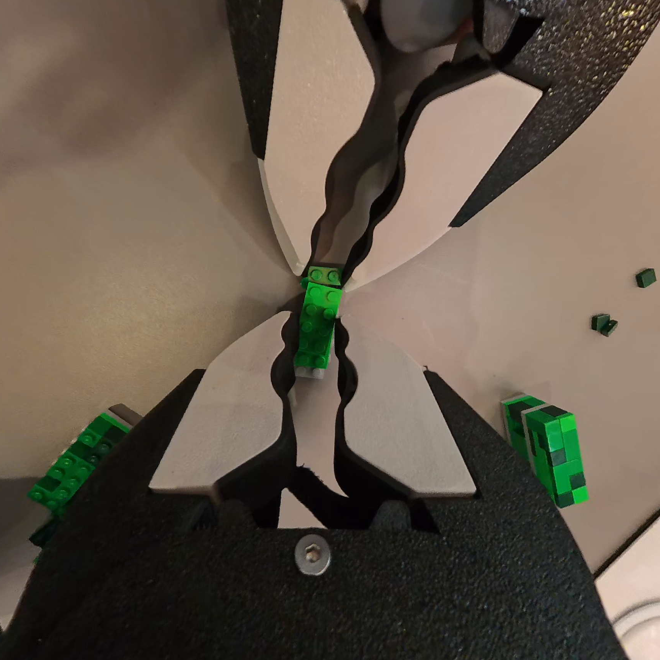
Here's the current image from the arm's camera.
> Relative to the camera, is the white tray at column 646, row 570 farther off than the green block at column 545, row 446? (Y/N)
Y
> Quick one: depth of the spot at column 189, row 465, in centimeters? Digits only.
6.4
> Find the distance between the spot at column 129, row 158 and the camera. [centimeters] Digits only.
13.1
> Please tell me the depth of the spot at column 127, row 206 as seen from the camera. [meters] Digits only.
0.135
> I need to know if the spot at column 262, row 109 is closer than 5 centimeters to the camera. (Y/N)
N
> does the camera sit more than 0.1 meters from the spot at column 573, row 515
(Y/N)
Y
